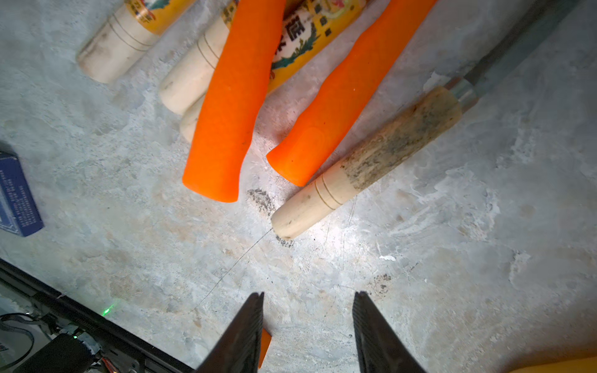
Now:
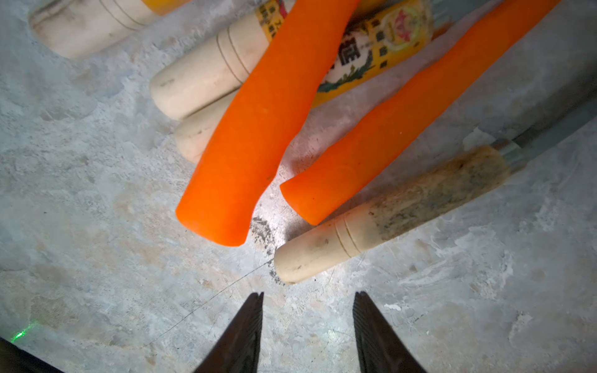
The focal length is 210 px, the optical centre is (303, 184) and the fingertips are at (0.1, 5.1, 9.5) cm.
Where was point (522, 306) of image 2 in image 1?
[517, 245]
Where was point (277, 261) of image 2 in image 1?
[273, 220]
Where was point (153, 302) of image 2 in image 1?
[192, 272]
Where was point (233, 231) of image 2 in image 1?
[224, 188]
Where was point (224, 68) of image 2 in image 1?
[205, 65]
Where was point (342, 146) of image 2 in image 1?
[308, 111]
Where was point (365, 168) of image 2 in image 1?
[331, 127]
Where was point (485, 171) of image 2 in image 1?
[436, 110]
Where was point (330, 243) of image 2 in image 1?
[312, 198]
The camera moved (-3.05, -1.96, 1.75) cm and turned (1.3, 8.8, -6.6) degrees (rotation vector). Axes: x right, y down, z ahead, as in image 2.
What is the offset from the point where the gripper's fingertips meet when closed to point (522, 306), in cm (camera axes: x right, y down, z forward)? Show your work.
Same point in image 1: (517, 245)
Lens distortion: small
Without the rotation = (517, 245) rotated by (-1.3, -8.8, 6.6) degrees = (454, 262)
Parallax in x = 454 − 522 = -68 px
Pixels from centre = 454 − 303 = 151 px
Depth = (focal length × move right − pixels from centre × move ahead) ÷ parallax = (210 × (-3.05) − 151 × 1.75) ÷ (-68) = (-640.5 − 264.25) ÷ (-68) = -904.75 ÷ (-68) = 13.3 cm
Right of the camera ≈ 13.9 cm
Down from the camera ≈ 7.3 cm
From the fingertips = (right, down, depth) − fingertips = (13.9, 7.3, 13.3) − (0.1, 5.1, 9.5) = (13.8, 2.2, 3.8) cm
Would the fingertips close on that exact spot? no
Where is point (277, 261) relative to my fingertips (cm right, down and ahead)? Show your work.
Same point in image 1: (273, 220)
Lens distortion: small
Without the rotation = (273, 220) rotated by (-1.3, -8.8, 6.6) degrees = (234, 221)
Parallax in x = 234 − 277 = -43 px
Pixels from centre = 234 − 303 = -69 px
Depth = (focal length × move right − pixels from centre × move ahead) ÷ parallax = (210 × (-3.05) − (-69) × 1.75) ÷ (-43) = (-640.5 − (-120.75)) ÷ (-43) = -519.75 ÷ (-43) = 12.1 cm
Right of the camera ≈ -1.5 cm
Down from the camera ≈ 4.1 cm
From the fingertips = (right, down, depth) − fingertips = (-1.5, 4.1, 12.1) − (0.1, 5.1, 9.5) = (-1.6, -1.0, 2.6) cm
Would the fingertips close on that exact spot? no
